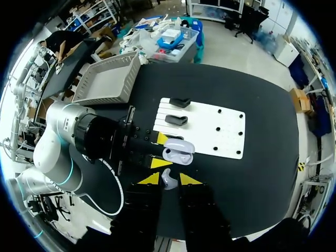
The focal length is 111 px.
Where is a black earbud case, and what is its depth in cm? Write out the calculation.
Pixel: (176, 119)
Endpoints: (165, 119), (187, 121)
Span in the image = sqrt((187 - 165)^2 + (121 - 119)^2) = 22 px
Physical span: about 6.7 cm
Depth = focal length * physical span / span in the image = 111 * 6.7 / 22 = 33.8 cm
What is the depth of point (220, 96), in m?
0.352
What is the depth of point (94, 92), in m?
0.458
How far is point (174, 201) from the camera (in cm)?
30.5
